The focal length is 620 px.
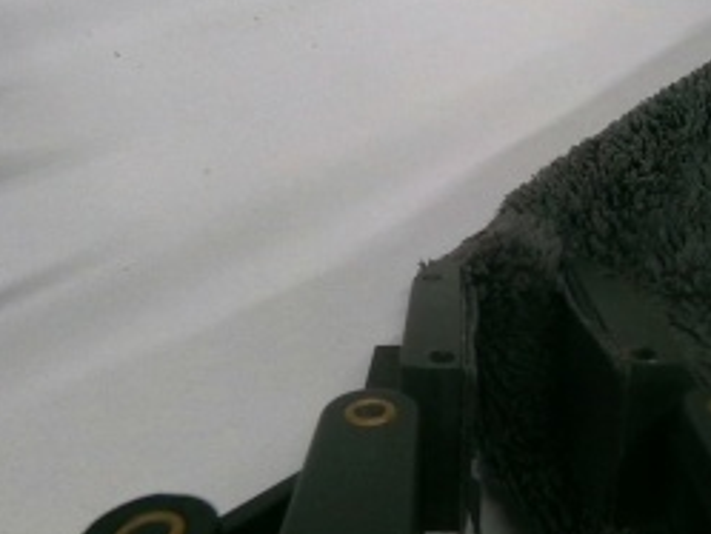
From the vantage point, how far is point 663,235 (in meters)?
0.097

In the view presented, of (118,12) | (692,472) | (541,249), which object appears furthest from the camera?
(118,12)

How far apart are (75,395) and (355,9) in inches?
3.94

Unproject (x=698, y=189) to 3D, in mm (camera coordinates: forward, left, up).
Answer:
(101, -60, 14)

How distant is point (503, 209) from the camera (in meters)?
0.099

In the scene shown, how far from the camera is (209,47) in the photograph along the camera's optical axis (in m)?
0.137

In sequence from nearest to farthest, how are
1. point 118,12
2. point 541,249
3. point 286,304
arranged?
point 541,249 → point 286,304 → point 118,12

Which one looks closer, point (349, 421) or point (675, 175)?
point (349, 421)

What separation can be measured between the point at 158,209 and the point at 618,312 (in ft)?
0.275

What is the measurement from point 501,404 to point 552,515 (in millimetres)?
17

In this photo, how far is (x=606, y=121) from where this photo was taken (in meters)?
0.140

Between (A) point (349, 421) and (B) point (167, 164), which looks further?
(B) point (167, 164)

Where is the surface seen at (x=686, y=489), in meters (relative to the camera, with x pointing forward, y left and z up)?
(0.060, -0.035, -0.023)

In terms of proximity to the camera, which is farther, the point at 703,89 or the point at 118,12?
the point at 118,12

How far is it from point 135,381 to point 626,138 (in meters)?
0.091

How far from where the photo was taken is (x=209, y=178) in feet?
0.408

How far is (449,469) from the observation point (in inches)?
2.82

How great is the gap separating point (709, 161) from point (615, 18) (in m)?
0.069

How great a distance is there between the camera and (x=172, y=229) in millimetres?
119

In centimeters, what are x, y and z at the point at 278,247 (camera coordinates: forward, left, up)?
(11.9, 1.4, 0.4)

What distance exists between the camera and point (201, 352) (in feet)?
0.361

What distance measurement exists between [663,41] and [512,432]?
12.2cm

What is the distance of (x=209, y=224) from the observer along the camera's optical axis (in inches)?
4.73
